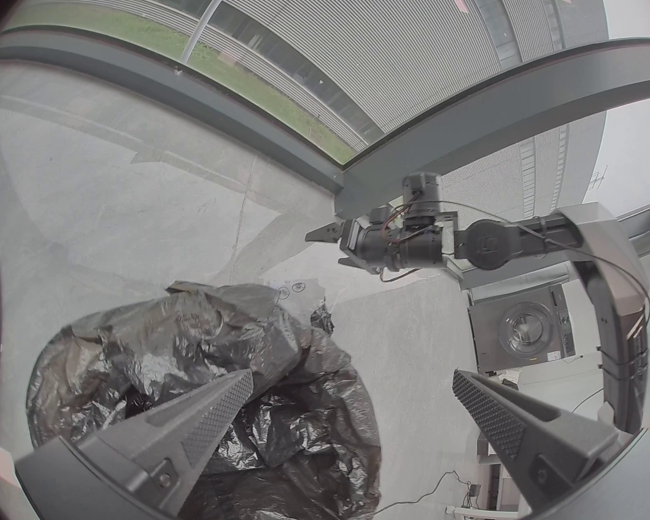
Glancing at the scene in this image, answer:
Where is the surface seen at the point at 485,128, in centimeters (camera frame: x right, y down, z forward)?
(31.0, -27.0, 31.1)

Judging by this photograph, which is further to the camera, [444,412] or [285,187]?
[444,412]

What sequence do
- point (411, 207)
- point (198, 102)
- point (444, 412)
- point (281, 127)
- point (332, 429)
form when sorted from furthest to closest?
point (444, 412)
point (281, 127)
point (198, 102)
point (411, 207)
point (332, 429)

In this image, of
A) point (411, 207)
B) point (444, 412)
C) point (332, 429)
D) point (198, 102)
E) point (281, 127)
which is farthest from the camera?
point (444, 412)

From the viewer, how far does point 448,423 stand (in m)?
0.75

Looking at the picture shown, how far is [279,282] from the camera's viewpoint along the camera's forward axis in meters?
0.38

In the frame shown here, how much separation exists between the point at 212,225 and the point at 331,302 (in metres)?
0.29

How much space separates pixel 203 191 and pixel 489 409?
441 mm

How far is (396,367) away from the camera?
581mm

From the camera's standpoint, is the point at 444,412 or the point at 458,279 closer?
the point at 444,412

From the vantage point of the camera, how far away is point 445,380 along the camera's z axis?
0.82 meters

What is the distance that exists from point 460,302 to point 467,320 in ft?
0.68

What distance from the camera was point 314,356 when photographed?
139 millimetres

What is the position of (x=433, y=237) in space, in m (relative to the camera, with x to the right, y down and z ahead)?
(0.131, -0.028, 0.238)

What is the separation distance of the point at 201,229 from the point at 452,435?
1.35m

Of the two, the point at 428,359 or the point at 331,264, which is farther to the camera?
the point at 428,359

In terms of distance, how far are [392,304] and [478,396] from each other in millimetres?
627

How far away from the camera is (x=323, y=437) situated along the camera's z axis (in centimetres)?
14.7

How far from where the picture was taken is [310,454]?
0.472 ft

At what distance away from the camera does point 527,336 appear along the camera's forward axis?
1.20m

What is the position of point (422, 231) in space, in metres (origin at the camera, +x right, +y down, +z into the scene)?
(0.120, -0.037, 0.248)

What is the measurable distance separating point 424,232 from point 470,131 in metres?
0.30

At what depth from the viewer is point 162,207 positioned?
11.46 inches
